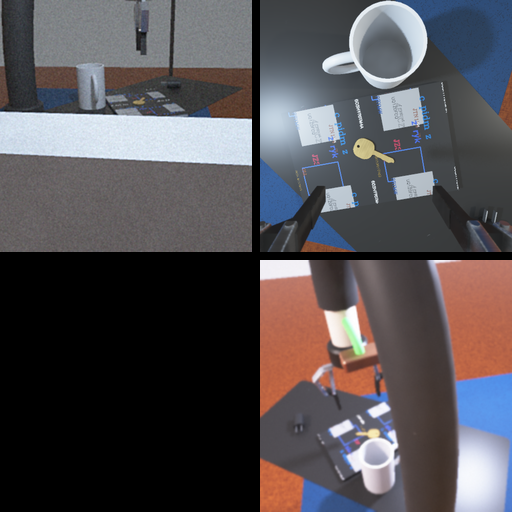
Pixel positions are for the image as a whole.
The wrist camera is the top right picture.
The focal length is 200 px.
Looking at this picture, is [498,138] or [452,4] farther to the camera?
[498,138]

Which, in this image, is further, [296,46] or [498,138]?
[498,138]

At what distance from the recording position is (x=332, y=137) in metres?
0.27

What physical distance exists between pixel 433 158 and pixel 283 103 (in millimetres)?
223

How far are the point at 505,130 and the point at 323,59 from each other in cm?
27.0

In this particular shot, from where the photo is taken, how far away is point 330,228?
0.976 feet

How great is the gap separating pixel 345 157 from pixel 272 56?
0.565 ft

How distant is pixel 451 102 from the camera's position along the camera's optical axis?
27.7 cm

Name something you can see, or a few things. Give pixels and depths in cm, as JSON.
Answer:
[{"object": "key", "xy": [369, 150], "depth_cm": 27.0}, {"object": "book", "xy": [393, 134], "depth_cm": 27.1}, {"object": "mug", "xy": [383, 45], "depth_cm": 26.1}]

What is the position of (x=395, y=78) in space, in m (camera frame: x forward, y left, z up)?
(0.173, -0.008, 0.041)

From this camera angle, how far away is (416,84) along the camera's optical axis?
0.896ft

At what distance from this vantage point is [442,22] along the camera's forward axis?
265 millimetres

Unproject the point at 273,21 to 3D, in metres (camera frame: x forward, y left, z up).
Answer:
(0.256, 0.151, 0.141)

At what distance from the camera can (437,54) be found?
0.882 ft

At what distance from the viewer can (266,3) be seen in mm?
253

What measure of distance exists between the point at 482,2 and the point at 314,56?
23.1cm

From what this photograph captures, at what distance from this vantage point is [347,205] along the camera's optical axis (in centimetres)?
28.2
